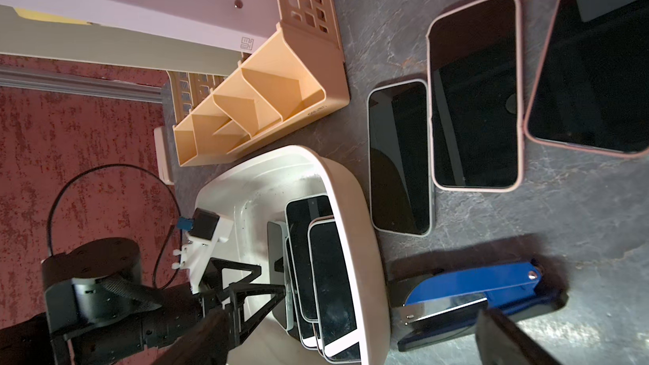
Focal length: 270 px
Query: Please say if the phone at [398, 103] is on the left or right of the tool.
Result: My answer: right.
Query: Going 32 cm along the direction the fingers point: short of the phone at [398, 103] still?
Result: No.
